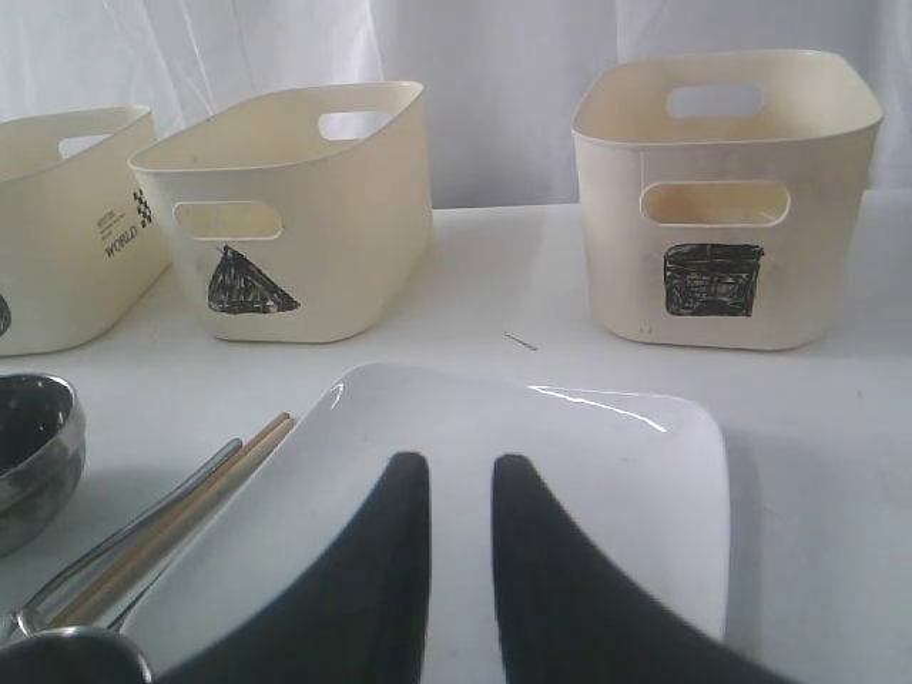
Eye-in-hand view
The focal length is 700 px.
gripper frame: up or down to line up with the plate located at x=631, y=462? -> Down.
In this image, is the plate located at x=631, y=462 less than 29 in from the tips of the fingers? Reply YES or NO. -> YES.
